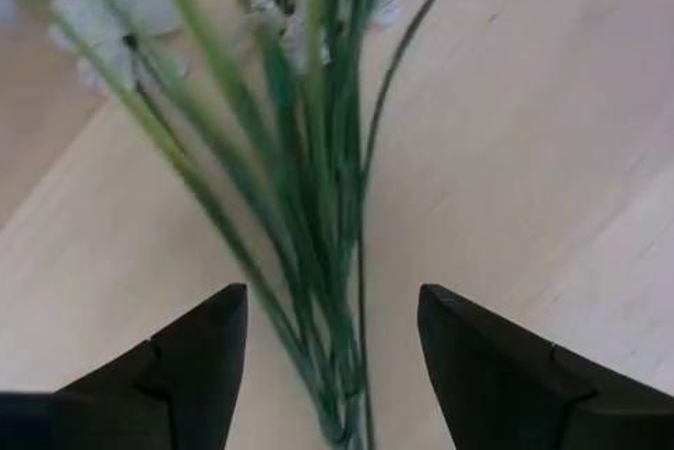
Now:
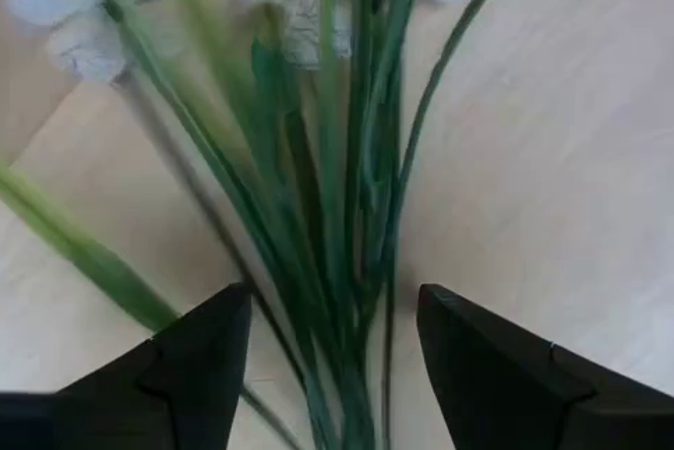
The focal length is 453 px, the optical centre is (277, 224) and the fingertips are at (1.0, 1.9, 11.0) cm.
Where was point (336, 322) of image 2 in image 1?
[330, 288]
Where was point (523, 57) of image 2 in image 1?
[451, 66]
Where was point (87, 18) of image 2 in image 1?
[110, 48]
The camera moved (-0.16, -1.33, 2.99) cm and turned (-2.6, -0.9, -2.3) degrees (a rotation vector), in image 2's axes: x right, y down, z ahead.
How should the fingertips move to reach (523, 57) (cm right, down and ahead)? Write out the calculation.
Same point in image 1: (451, 66)
Lens distortion: small
Without the rotation = (451, 66) rotated by (2.6, 0.9, 2.3) degrees = (469, 49)
Shift in x = 469 − 523 = -54 px
Pixels from centre = 469 − 277 = 192 px
Depth = (focal length × move right − pixels from centre × move ahead) / shift = (453 × (-0.16) − 192 × 2.99) / (-54) = (-72.48 − 574.08) / (-54) = -646.56 / (-54) = 12.0 cm
Right of the camera = (x − centre x) × depth / focal length = (523 − 277) × 12.0 / 453 = 6.5 cm
Down from the camera = (y − centre y) × depth / focal length = (57 − 224) × 12.0 / 453 = -4.4 cm
From the fingertips = (right, down, depth) − fingertips = (6.5, -4.4, 12.0) − (1.0, 1.9, 11.0) = (5.5, -6.3, 1.0) cm
Would the fingertips close on that exact spot? no
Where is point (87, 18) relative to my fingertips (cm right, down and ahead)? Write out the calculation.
Same point in image 1: (110, 48)
Lens distortion: small
Without the rotation = (110, 48) rotated by (2.6, 0.9, 2.3) degrees = (123, 18)
Shift in x = 123 − 87 = 36 px
Pixels from centre = 123 − 277 = -154 px
Depth = (focal length × move right − pixels from centre × move ahead) / shift = (453 × (-0.16) − (-154) × 2.99) / 36 = (-72.48 − (-460.46)) / 36 = 387.98 / 36 = 10.8 cm
Right of the camera = (x − centre x) × depth / focal length = (87 − 277) × 10.8 / 453 = -4.5 cm
Down from the camera = (y − centre y) × depth / focal length = (18 − 224) × 10.8 / 453 = -4.9 cm
From the fingertips = (right, down, depth) − fingertips = (-4.5, -4.9, 10.8) − (1.0, 1.9, 11.0) = (-5.5, -6.8, -0.2) cm
Would the fingertips close on that exact spot? no
